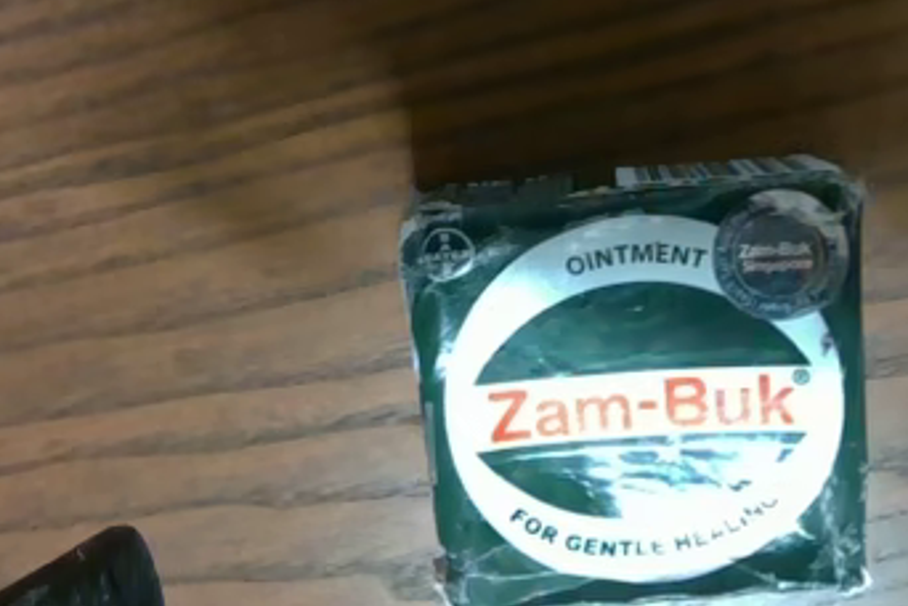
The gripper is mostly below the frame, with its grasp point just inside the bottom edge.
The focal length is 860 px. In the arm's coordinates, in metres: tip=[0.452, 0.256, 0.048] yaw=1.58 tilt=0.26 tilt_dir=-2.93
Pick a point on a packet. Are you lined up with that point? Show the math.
Packet: at (633, 306)
Where the gripper would land: (586, 481)
Error right in the image ≈ 0.006 m
Error up in the image ≈ 0.025 m
Image right, in the arm's axes = (cos(yaw), sin(yaw)) = (cos(1.58), sin(1.58)) = (-0.009, 1.000)
Image up, in the arm's axes = (-sin(yaw), cos(yaw)) = (-1.000, -0.009)
Move = error right · image right + error up · image up = 0.006 · (-0.009, 1.000) + 0.025 · (-1.000, -0.009) = (-0.025, 0.006) m
New position = tip + move = (0.452, 0.256) + (-0.025, 0.006) = (0.427, 0.262) m
Length of the move = √((-0.025)² + 0.006²) = 0.026 m
Lined up (within 0.02 m)? 0.026 ≥ 0.02, so no
